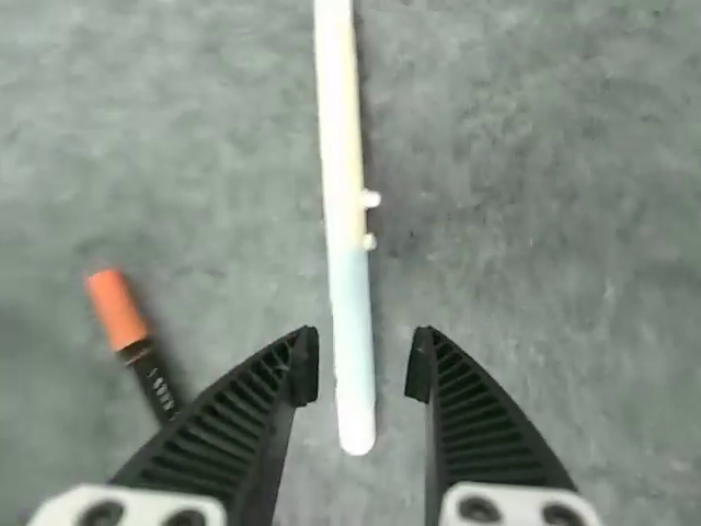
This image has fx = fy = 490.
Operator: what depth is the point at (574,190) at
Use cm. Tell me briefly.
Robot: The depth of the point at (574,190) is 15.2cm.
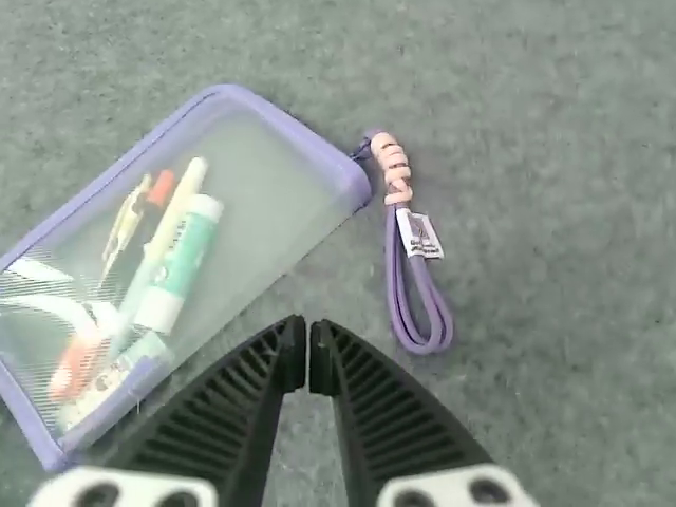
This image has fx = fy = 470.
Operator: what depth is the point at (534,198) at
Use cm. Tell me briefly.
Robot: The depth of the point at (534,198) is 28.7cm.
